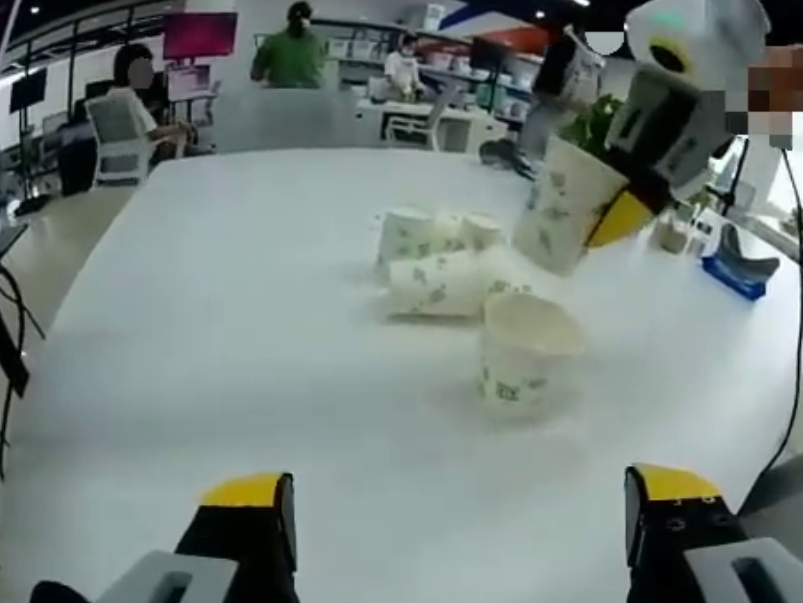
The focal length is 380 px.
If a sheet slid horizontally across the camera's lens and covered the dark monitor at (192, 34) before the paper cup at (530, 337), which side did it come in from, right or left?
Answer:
Left
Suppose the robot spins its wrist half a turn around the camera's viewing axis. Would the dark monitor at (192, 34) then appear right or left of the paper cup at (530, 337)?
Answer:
Right
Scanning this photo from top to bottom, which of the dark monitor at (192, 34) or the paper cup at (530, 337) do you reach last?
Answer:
The paper cup
